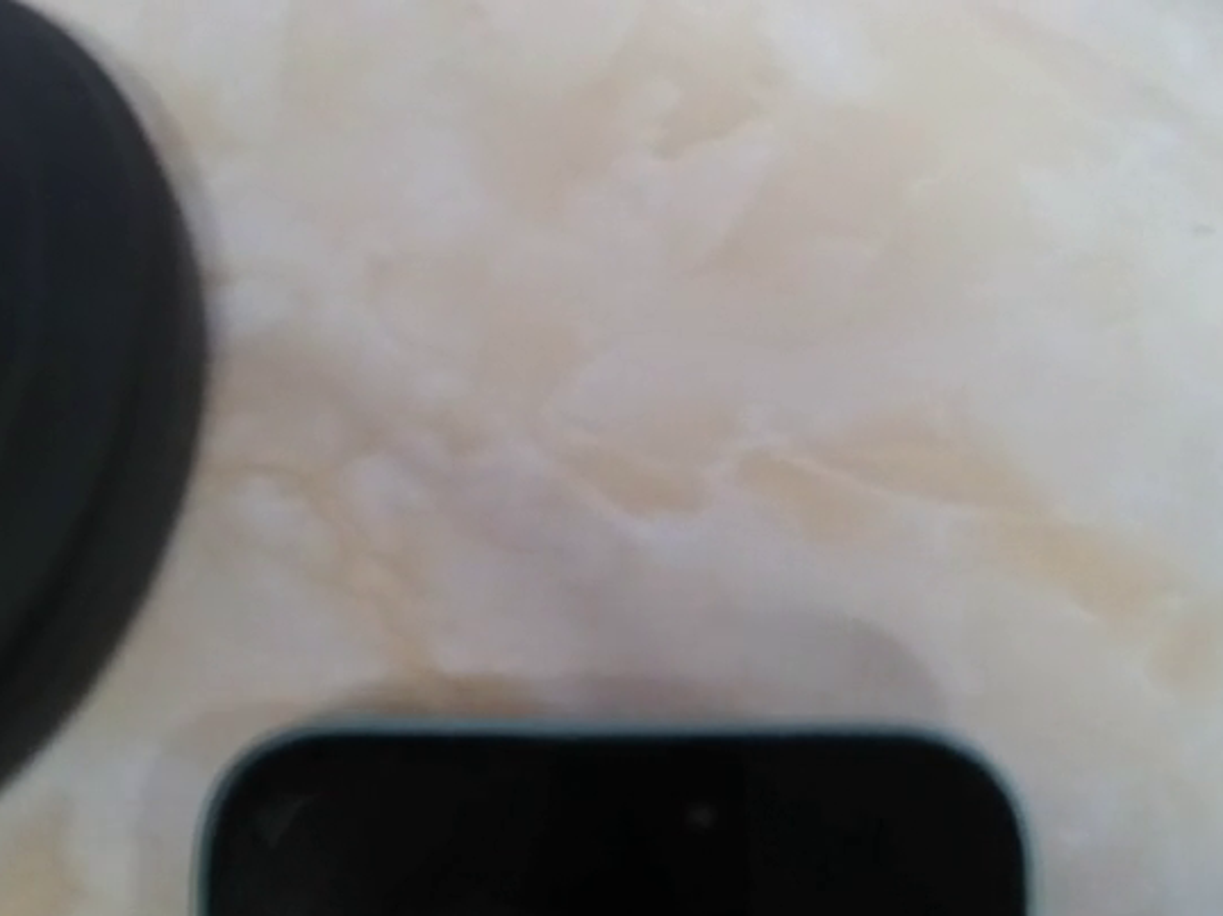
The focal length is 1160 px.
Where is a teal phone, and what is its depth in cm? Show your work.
Position in the image: (478, 908)
Endpoints: (198, 908), (1028, 908)
Apparent span = 1028 - 198 = 830 px
True span ≈ 6.8 cm
Depth = focal length × true span / apparent span = 1160 × 6.8 / 830 = 9.5 cm
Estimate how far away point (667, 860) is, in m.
0.091
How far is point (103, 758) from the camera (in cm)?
10.7
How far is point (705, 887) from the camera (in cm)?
9.0
